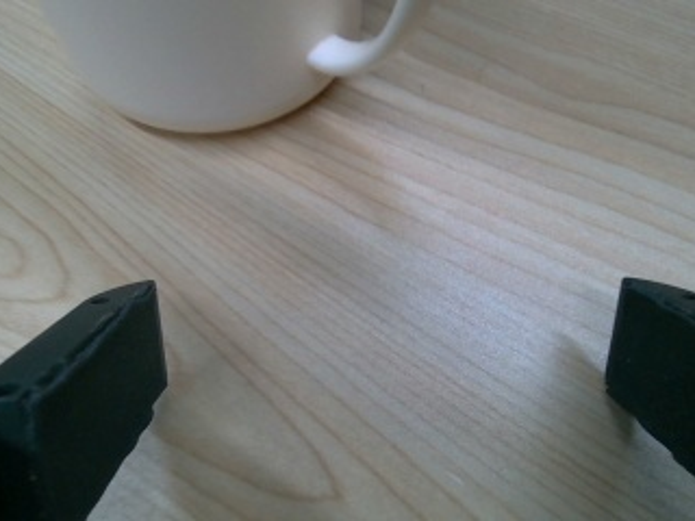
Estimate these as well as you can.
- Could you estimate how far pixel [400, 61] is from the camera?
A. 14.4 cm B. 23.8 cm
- A. 14.4 cm
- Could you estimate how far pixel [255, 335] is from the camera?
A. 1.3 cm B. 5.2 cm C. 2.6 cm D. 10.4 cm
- D. 10.4 cm
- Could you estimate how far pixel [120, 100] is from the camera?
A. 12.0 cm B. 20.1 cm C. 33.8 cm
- A. 12.0 cm
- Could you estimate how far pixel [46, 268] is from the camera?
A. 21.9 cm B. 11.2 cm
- B. 11.2 cm
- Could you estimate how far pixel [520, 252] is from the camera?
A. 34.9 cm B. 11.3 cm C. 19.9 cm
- B. 11.3 cm
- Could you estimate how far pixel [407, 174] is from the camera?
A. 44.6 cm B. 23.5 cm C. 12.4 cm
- C. 12.4 cm
